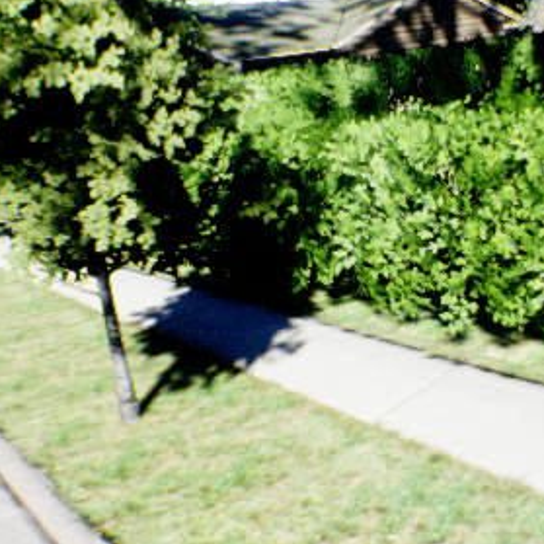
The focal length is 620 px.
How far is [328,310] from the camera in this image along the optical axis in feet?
25.5

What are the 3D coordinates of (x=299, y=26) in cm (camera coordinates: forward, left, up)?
(2409, -121, 940)

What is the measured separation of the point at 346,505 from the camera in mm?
4098

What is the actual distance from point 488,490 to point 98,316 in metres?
6.54

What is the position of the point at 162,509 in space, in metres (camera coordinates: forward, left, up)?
(4.61, 0.71, -1.66)

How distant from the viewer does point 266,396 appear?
229 inches

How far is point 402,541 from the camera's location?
3.66 meters

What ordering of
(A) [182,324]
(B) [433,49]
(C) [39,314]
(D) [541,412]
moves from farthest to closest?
(B) [433,49] > (C) [39,314] > (A) [182,324] > (D) [541,412]

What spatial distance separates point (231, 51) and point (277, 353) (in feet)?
52.8

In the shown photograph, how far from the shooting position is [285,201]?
872 cm

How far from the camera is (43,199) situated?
162 inches

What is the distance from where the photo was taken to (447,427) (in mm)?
4620

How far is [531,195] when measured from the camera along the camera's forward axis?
16.0 ft

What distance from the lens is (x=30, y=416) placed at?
6629 millimetres

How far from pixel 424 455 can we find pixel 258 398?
6.15 ft

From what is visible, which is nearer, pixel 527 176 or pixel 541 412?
pixel 541 412

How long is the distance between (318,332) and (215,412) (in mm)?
1658

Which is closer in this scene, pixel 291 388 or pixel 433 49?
pixel 291 388

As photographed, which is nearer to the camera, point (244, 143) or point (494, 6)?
point (244, 143)

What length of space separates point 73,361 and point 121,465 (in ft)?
8.91

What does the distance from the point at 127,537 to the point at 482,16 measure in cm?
2875

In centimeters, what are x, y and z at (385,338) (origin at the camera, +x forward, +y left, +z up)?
(640, -121, -69)

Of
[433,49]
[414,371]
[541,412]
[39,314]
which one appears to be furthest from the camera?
[433,49]
